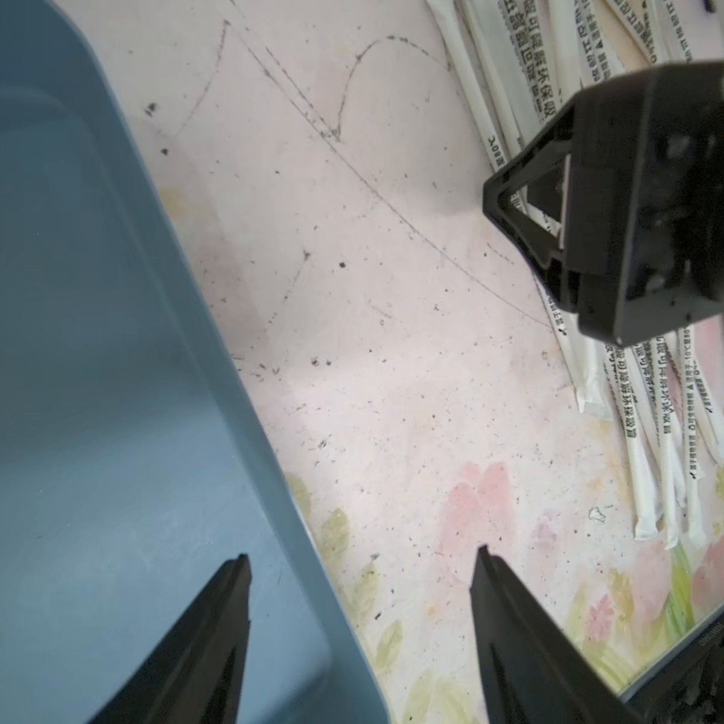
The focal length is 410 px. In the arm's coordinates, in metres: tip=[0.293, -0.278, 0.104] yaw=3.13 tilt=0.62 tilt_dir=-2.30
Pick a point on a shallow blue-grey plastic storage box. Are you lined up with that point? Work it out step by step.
Shallow blue-grey plastic storage box: pixel (35, 469)
Where the gripper would land if lowered vertically: (300, 504)
Error right in the image ≈ -0.082 m
Error up in the image ≈ 0.015 m
Image right, in the arm's axes = (cos(yaw), sin(yaw)) = (cos(3.13), sin(3.13)) = (-1.000, 0.012)
Image up, in the arm's axes = (-sin(yaw), cos(yaw)) = (-0.012, -1.000)
Move = error right * image right + error up * image up = -0.082 * (-1.000, 0.012) + 0.015 * (-0.012, -1.000) = (0.082, -0.016) m
Goal = tip + move = (0.293, -0.278) + (0.082, -0.016) = (0.375, -0.294) m
Distance to move = sqrt(0.082^2 + (-0.016)^2) = 0.084 m
Lined up (within 0.02 m)? 0.084 >= 0.02, so no
